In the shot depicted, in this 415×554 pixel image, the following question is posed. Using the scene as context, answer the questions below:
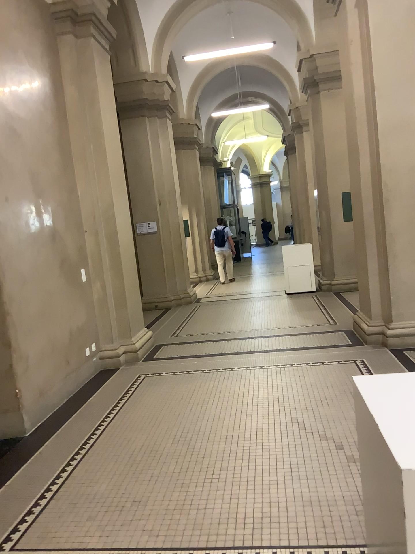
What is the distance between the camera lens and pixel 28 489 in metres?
2.95

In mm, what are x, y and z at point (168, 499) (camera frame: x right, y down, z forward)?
(-220, 1328, 2670)

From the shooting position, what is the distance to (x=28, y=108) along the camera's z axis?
4438 mm

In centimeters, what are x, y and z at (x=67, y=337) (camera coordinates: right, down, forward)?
(-146, 70, 481)

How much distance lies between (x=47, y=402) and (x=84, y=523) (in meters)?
1.95

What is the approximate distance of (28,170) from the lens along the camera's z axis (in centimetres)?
429

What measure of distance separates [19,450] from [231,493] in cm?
183

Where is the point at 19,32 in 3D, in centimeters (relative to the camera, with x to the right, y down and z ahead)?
(-176, -224, 433)

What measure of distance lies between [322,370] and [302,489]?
81.3 inches

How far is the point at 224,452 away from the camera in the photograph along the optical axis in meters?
3.15

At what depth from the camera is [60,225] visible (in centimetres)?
493

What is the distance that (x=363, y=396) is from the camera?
140 centimetres

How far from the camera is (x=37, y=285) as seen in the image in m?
4.28

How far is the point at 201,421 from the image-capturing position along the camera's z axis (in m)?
3.70

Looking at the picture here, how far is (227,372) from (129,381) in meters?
1.05

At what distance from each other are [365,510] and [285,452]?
1.59 meters

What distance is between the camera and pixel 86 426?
12.7 ft
